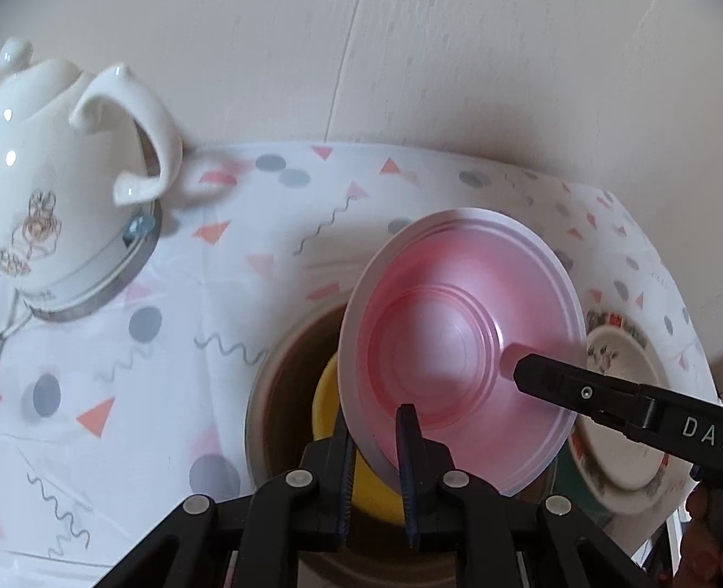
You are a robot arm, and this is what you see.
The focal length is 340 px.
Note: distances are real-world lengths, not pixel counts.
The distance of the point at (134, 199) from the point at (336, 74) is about 23.1 cm.
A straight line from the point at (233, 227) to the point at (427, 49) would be 27.0 cm long.
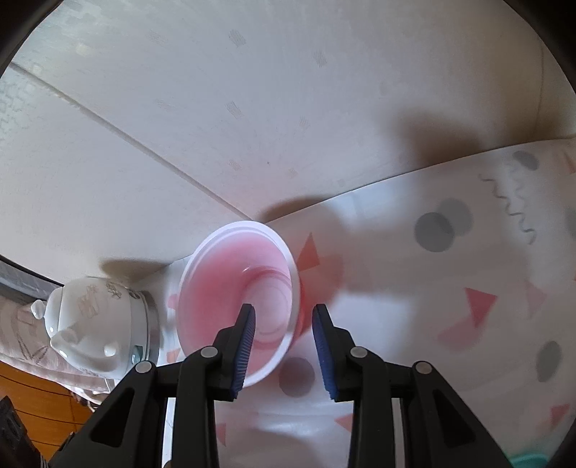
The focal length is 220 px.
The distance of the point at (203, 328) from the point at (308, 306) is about 8.7 cm.
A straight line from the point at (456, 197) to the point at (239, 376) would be 17.2 cm long.
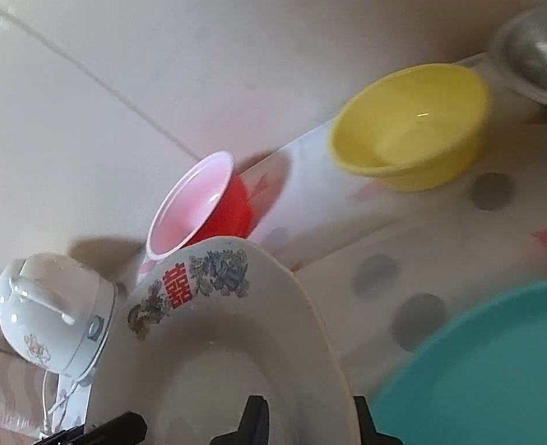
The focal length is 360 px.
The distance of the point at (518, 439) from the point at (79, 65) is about 43.2 cm.
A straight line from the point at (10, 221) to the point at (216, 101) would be 33.2 cm long.
